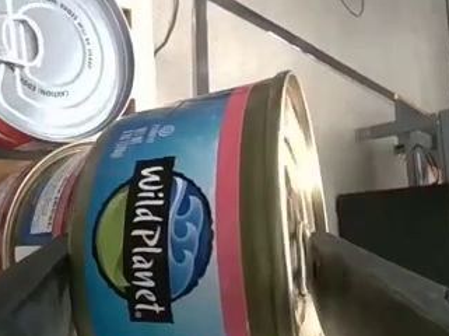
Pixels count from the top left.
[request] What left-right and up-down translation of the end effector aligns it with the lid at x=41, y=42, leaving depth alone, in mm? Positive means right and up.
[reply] [-59, 42]
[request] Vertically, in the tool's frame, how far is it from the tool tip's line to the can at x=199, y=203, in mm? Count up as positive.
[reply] 20
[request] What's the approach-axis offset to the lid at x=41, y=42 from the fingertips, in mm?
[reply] 98
